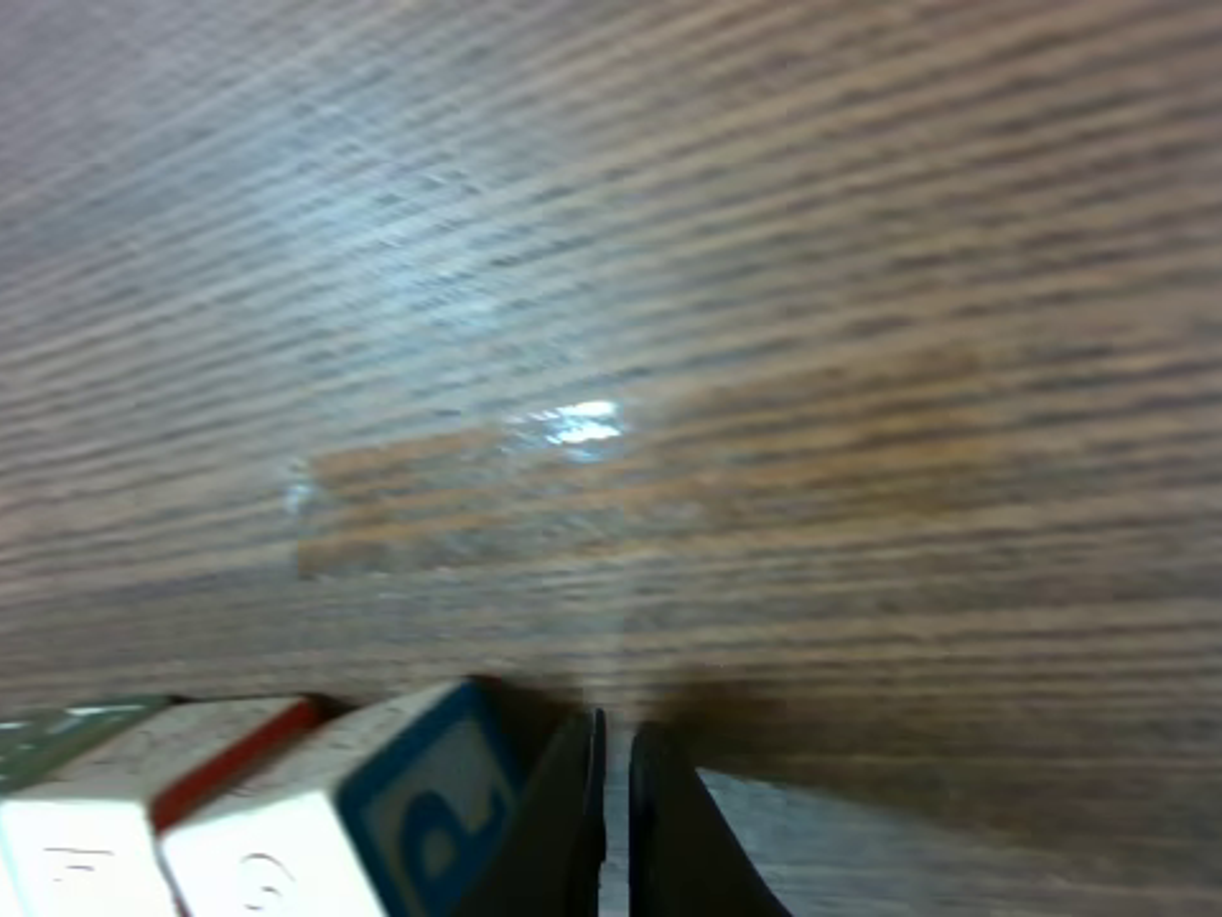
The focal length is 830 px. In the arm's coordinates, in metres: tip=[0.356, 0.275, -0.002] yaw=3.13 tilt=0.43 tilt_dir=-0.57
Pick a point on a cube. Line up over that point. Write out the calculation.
Cube: at (360, 831)
Spot straight below the gripper: (637, 727)
Error right in the picture ≈ -0.022 m
Error up in the picture ≈ -0.003 m
Picture right, in the arm's axes = (cos(yaw), sin(yaw)) = (cos(3.13), sin(3.13)) = (-1.000, 0.012)
Picture up, in the arm's axes = (-sin(yaw), cos(yaw)) = (-0.012, -1.000)
Move = error right × picture right + error up × picture up = -0.022 × (-1.000, 0.012) + (-0.003) × (-0.012, -1.000) = (0.022, 0.003) m
New position = tip + move = (0.356, 0.275) + (0.022, 0.003) = (0.378, 0.278) m
Distance to move = √(0.022² + 0.003²) = 0.022 m
Lined up before the move (within 0.02 m)? 0.022 ≥ 0.02, so no
